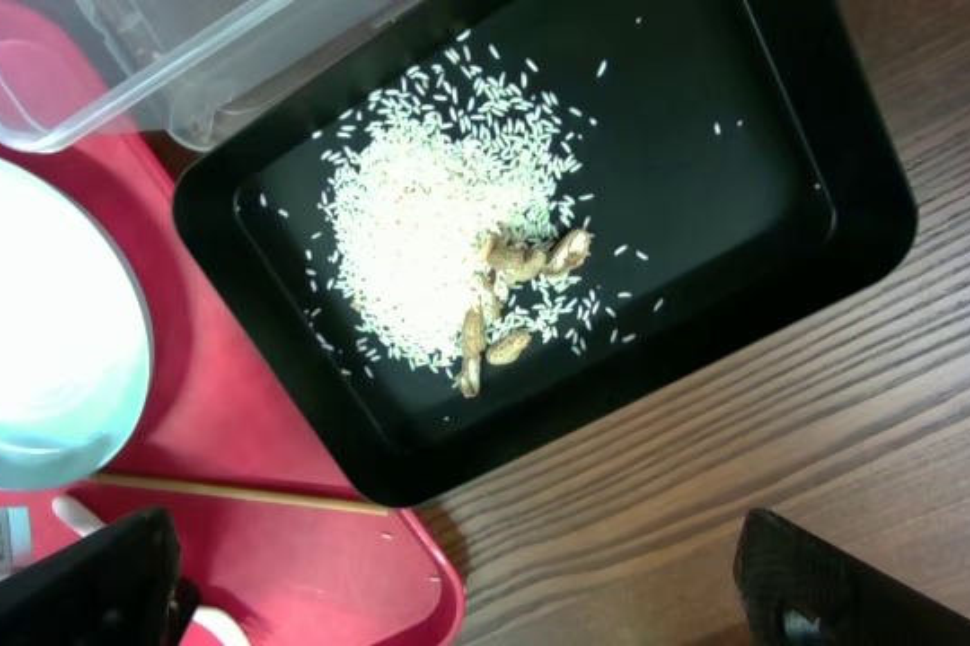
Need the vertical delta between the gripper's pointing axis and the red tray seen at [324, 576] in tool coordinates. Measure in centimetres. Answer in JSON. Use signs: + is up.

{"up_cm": -21.3}

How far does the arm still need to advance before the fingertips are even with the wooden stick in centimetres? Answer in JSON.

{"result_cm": 19.5}

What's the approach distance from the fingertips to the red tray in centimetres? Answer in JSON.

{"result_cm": 18.1}

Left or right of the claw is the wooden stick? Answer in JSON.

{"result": "left"}

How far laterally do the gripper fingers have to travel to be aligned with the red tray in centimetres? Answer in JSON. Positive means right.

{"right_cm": -8.0}

